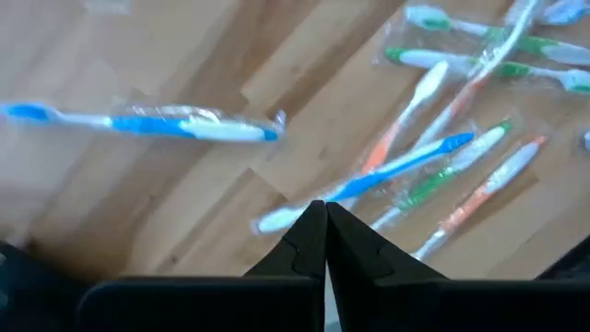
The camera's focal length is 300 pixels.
* **pixel (x=174, y=67) range from camera:** 21.7 centimeters
* **sensor-to-pixel (x=150, y=82) distance:** 21.8 centimeters
* **distance camera to pixel (x=65, y=186):** 23.4 centimeters
* **pixel (x=78, y=146) range from camera:** 22.6 centimeters
* **foreground pick, pixel (x=297, y=133) vs pixel (x=170, y=49):** pixel (x=170, y=49)
